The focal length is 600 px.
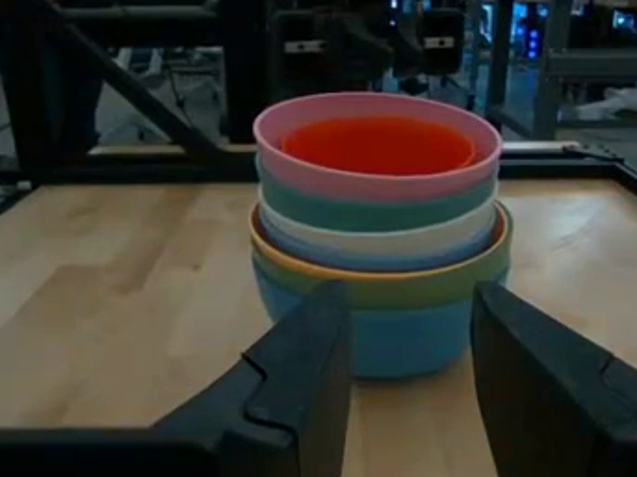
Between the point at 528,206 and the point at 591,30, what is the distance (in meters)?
2.216

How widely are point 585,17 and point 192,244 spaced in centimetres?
245.5

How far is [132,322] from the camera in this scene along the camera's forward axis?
0.459m

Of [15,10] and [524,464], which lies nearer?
[524,464]

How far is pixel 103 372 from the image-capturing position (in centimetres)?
40.1

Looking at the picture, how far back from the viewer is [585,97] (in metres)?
2.527

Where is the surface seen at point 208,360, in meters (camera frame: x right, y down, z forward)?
(-0.072, 0.081, 0.410)

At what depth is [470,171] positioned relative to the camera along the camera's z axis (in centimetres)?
31.4

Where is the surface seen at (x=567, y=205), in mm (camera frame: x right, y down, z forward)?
(278, -37, 660)

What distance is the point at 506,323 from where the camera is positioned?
84 millimetres

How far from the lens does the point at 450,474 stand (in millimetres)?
313

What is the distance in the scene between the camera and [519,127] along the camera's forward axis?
8.277 feet

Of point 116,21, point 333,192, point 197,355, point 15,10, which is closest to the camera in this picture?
point 333,192

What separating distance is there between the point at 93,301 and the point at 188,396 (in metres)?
0.156

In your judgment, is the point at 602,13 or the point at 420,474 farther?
the point at 602,13

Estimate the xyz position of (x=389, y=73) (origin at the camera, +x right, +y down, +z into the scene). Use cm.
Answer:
(6.3, -14.7, 53.0)

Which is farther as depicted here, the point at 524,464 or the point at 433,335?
the point at 433,335

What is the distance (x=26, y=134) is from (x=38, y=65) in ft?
0.281

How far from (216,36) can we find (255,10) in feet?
0.281

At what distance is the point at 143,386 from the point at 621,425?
1.196 ft

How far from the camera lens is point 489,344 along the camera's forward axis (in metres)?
0.091

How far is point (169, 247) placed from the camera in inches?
22.94

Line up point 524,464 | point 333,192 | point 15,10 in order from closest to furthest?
point 524,464 < point 333,192 < point 15,10
